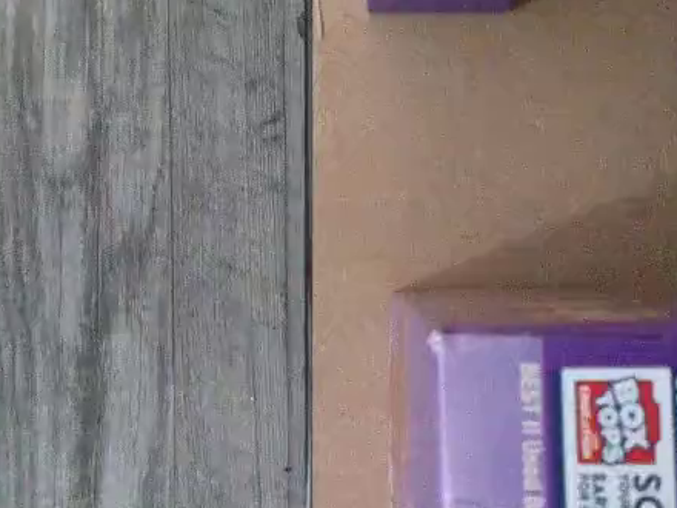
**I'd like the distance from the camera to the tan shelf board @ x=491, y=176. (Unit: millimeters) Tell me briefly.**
311 millimetres.

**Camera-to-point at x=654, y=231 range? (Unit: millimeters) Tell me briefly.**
The camera is 309 millimetres from the point at x=654, y=231.

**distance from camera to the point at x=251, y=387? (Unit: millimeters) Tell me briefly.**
The camera is 382 millimetres from the point at x=251, y=387.

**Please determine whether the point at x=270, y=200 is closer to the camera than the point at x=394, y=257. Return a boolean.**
False

